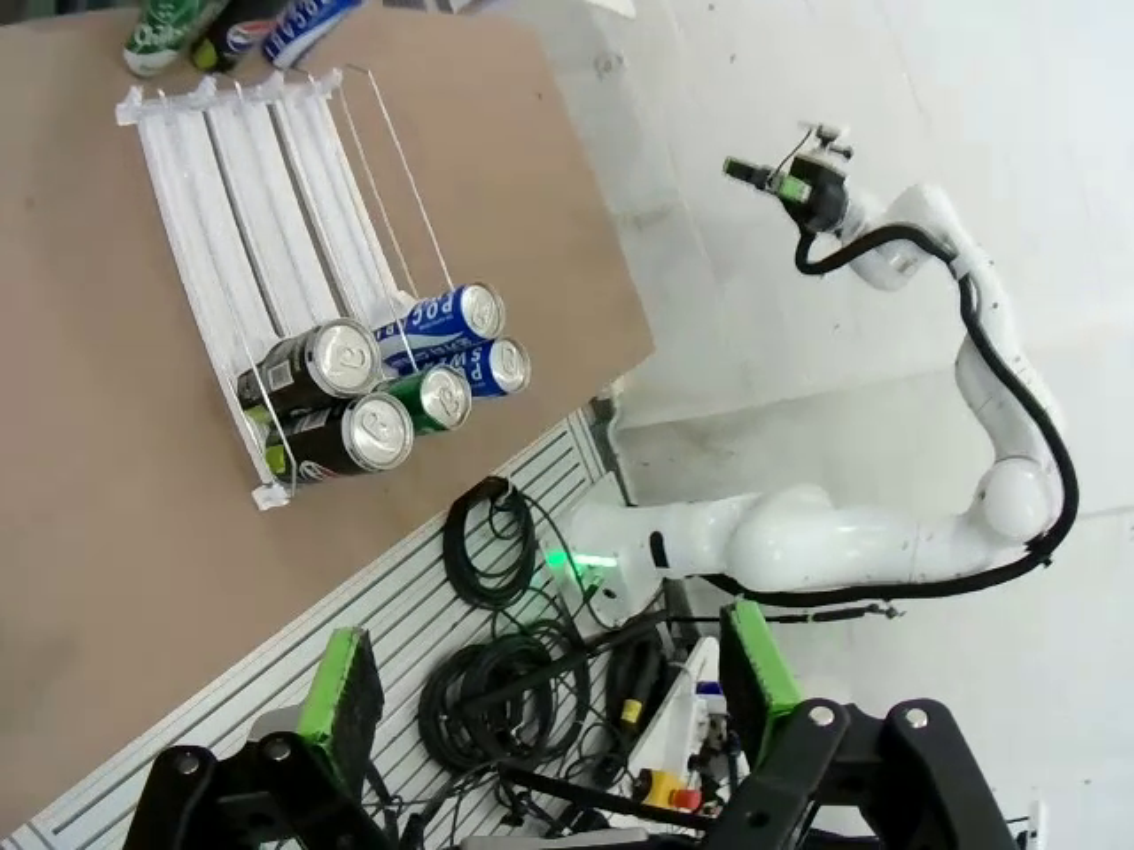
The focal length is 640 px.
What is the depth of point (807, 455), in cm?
195.1
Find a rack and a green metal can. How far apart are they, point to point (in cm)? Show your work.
Rack: at (273, 239), depth ≈ 52.2 cm
Green metal can: at (434, 394), depth ≈ 48.2 cm
Gap across the image ≈ 21.7 cm
Depth gap = 52.2 − 48.2 = 4.0 cm
Total distance = √(gap across the image² + depth gap²) = √(21.7² + 4.0²) = 22.1 cm
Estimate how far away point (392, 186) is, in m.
0.648
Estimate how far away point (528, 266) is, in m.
0.817
